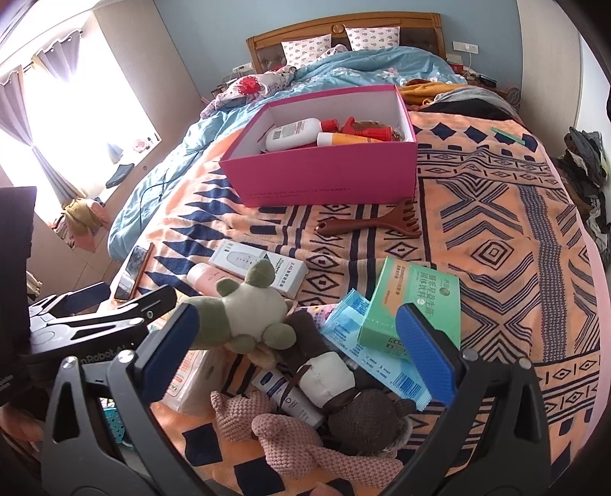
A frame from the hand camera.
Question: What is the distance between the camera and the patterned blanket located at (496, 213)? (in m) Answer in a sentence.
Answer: The distance from the camera to the patterned blanket located at (496, 213) is 0.255 m.

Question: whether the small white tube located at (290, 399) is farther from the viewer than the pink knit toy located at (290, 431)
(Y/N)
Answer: Y

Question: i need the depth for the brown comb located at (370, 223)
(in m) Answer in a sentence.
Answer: The brown comb located at (370, 223) has a depth from the camera of 0.309 m.

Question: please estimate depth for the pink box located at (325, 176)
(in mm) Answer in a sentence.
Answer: The distance from the camera to the pink box located at (325, 176) is 319 mm.

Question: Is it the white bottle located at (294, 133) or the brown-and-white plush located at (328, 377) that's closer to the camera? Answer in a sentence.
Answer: Comparing the white bottle located at (294, 133) with the brown-and-white plush located at (328, 377), the nearer to the camera is the brown-and-white plush.

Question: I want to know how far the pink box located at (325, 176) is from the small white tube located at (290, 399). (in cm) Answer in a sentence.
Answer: The direct distance between the pink box located at (325, 176) and the small white tube located at (290, 399) works out to 28.1 cm.

